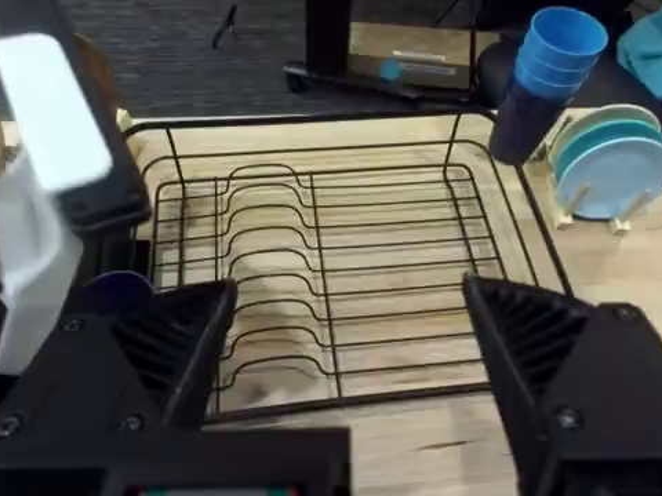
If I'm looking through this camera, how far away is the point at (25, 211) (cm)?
It's 20.2 cm away.
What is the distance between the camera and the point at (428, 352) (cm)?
Depth: 50.5 cm.
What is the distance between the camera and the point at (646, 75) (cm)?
165.4 cm, roughly.
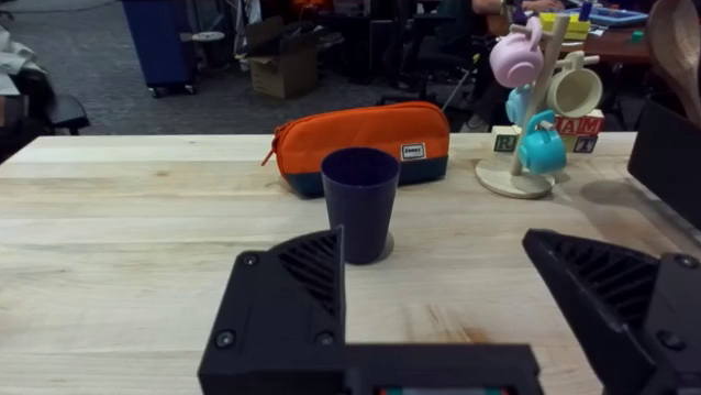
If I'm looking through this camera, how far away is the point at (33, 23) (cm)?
It's 570.8 cm away.
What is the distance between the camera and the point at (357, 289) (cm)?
Depth: 39.3 cm.
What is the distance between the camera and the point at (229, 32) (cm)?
437.5 cm, roughly.
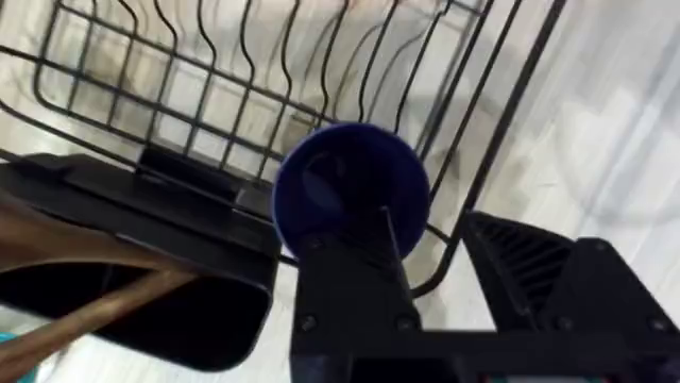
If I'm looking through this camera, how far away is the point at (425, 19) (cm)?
It's 29.1 cm away.
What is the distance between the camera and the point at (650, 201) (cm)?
Depth: 32.8 cm.
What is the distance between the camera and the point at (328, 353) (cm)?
10.1 cm, roughly.
